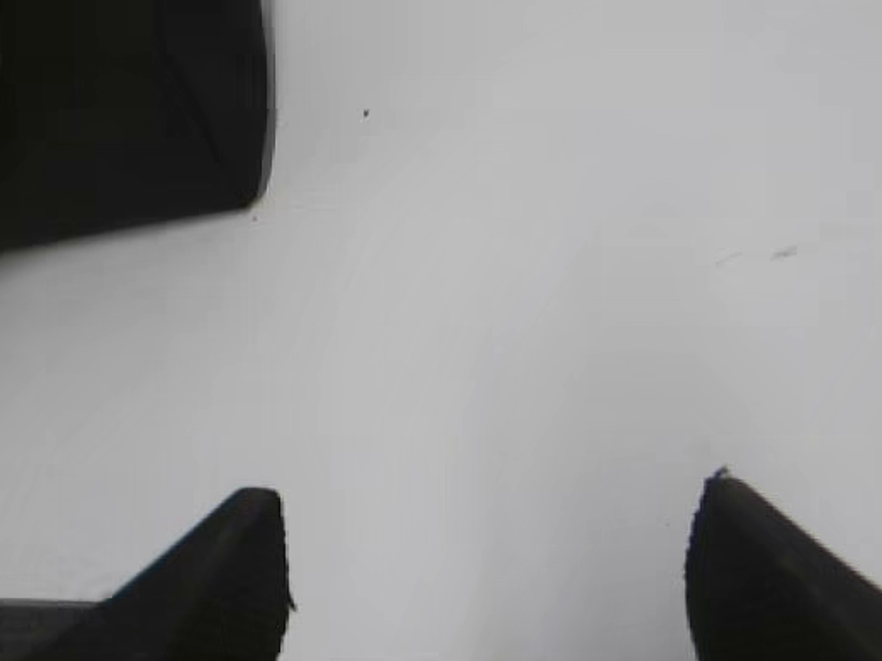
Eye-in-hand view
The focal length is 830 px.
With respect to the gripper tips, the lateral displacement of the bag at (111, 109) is 14.7 cm left.
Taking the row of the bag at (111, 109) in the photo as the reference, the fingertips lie below it.
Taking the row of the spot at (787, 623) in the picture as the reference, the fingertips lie above it.
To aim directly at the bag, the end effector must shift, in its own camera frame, up.
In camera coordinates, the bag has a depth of 33.8 cm.
